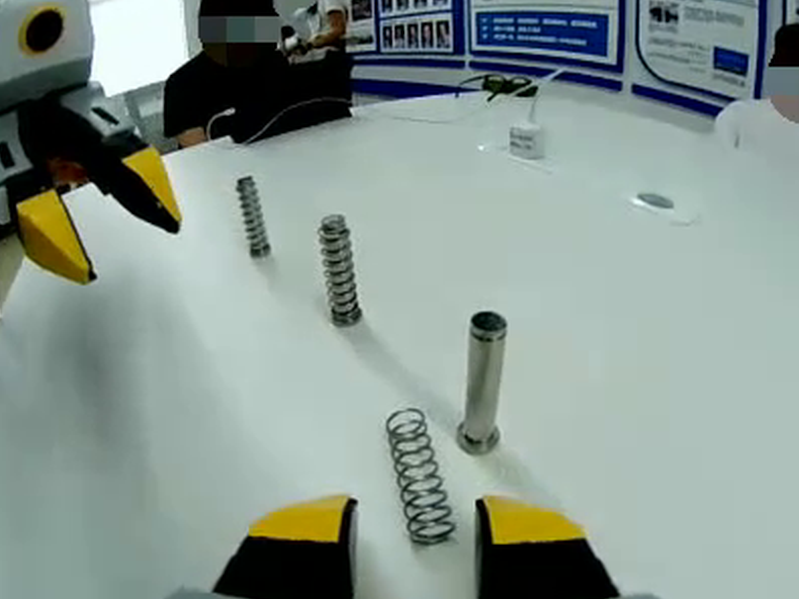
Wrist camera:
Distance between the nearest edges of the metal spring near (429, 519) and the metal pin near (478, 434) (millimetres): 10
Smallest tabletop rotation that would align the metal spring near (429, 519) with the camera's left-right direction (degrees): 81
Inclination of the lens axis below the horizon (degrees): 34
